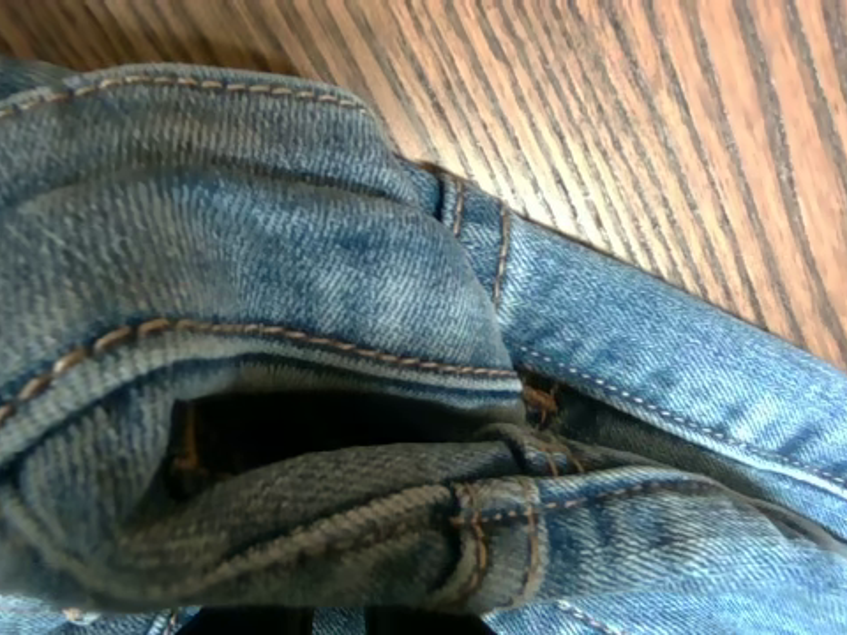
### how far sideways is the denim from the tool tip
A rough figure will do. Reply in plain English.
Roughly 22 mm left for the denim.

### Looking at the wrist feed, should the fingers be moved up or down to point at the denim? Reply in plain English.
Nudge it up.

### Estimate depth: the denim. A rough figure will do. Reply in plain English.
It's 61 mm away.

